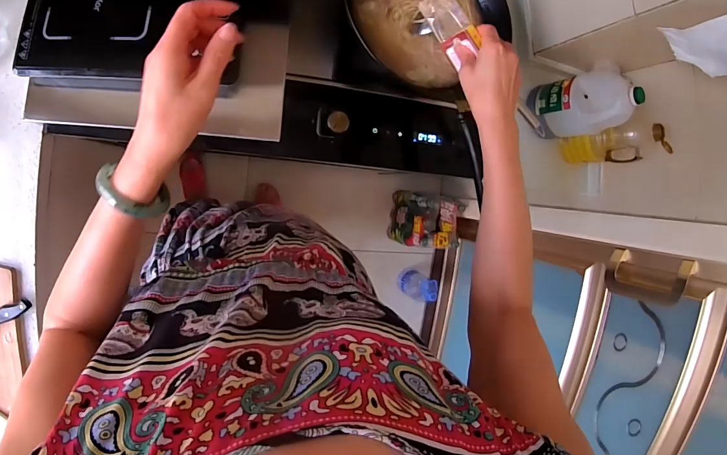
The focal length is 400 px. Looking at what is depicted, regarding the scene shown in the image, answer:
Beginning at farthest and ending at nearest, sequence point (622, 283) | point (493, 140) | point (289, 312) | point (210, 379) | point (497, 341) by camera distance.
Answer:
point (622, 283) → point (493, 140) → point (497, 341) → point (289, 312) → point (210, 379)

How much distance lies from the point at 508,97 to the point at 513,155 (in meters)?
0.07

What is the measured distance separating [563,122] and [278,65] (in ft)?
1.80

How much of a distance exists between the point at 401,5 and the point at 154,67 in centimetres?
50.6

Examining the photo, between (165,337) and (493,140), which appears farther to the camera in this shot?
(493,140)

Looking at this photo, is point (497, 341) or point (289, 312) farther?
point (497, 341)

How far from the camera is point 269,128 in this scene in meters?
0.56

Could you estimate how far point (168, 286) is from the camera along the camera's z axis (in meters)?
0.33

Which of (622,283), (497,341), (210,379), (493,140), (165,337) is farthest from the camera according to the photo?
(622,283)

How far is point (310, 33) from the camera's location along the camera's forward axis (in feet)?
2.22

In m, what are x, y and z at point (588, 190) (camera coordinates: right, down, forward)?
(0.598, -0.073, 0.922)

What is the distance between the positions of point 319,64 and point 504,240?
0.47 meters

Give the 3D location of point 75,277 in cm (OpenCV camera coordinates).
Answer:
(-24.5, 5.2, 27.9)

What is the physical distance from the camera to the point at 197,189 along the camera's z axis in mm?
1335

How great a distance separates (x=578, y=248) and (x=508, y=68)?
30.64 inches

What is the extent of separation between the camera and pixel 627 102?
1.903 ft

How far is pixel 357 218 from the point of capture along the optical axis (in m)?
1.83

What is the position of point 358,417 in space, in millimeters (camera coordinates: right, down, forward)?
(2, 112, 216)

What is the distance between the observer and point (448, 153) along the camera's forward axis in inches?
34.03

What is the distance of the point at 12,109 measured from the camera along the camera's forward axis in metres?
0.48

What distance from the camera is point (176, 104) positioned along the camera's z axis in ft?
0.84

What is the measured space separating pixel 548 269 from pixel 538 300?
9.7 centimetres

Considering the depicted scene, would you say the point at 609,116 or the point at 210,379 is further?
the point at 609,116
